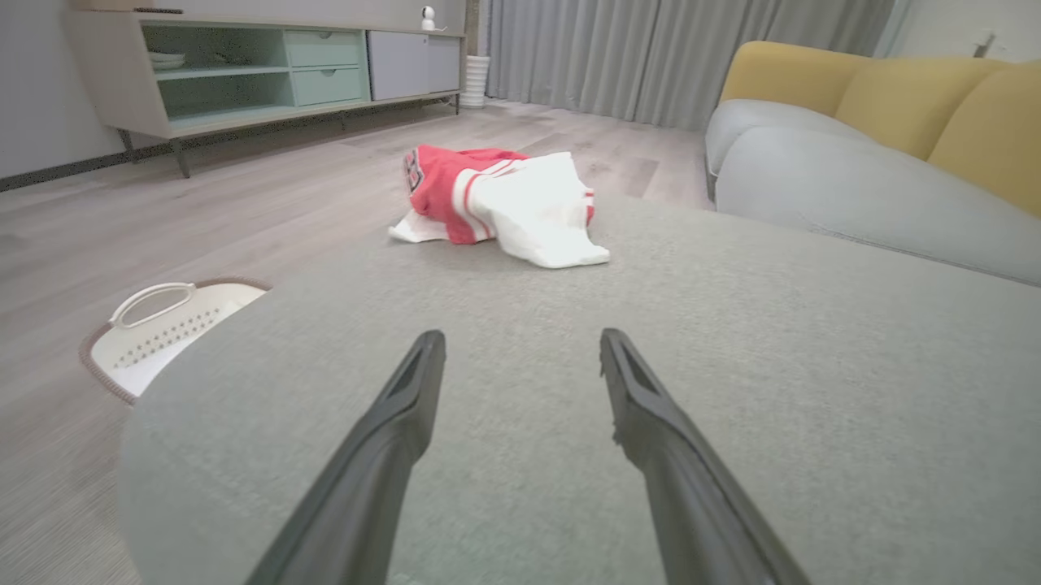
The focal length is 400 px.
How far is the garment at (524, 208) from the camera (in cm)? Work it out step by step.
True size ≈ 15.1 cm
Edges: (411, 202), (592, 212)
Size in pixels = √((592 − 411)² + (212 − 202)²) = 181 px
Distance from the camera = focal length × true size / size in pixels = 400 × 15.1 / 181 = 33.4 cm
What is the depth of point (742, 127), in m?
1.52
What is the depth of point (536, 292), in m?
0.27
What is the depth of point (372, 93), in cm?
202.5
